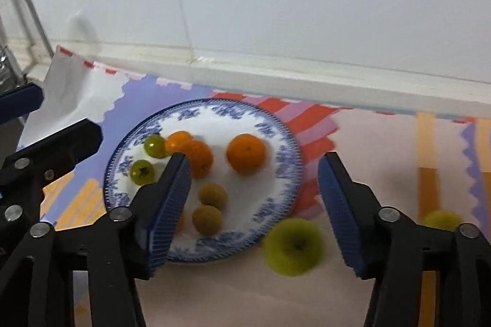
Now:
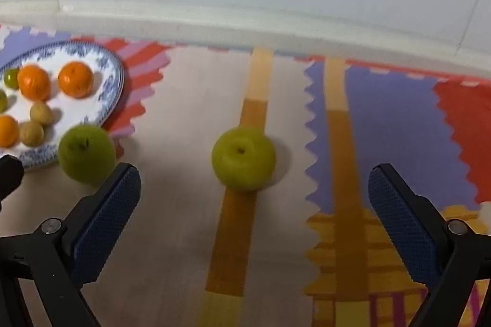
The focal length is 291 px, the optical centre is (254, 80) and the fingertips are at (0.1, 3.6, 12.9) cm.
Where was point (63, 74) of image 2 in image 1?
[235, 150]
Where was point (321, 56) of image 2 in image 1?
[471, 118]
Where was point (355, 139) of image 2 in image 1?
out of view
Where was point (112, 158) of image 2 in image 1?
[325, 251]
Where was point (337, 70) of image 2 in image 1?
[485, 131]
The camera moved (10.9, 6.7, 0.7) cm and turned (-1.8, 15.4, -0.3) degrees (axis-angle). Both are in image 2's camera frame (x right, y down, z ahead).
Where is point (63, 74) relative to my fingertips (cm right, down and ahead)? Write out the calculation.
Same point in image 1: (235, 150)
Lens distortion: too large to triangulate
Estimated depth ≈ 26.1 cm
Right of the camera ≈ -20.3 cm
Down from the camera ≈ -0.6 cm
From the fingertips = (right, down, depth) − fingertips = (-20.3, -0.6, 26.1) − (0.1, 3.6, 12.9) = (-20.4, -4.2, 13.2) cm
Between the fingers? no
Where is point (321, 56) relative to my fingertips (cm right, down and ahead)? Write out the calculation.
Same point in image 1: (471, 118)
Lens distortion: too large to triangulate
Estimated depth ≈ 34.6 cm
Right of the camera = (x − centre x) × depth ÷ focal length = (321 − 254) × 34.6 ÷ 291 = 8.0 cm
Down from the camera = (y − centre y) × depth ÷ focal length = (56 − 80) × 34.6 ÷ 291 = -2.9 cm
From the fingertips = (right, down, depth) − fingertips = (8.0, -2.9, 34.6) − (0.1, 3.6, 12.9) = (7.9, -6.5, 21.7) cm
Between the fingers? no
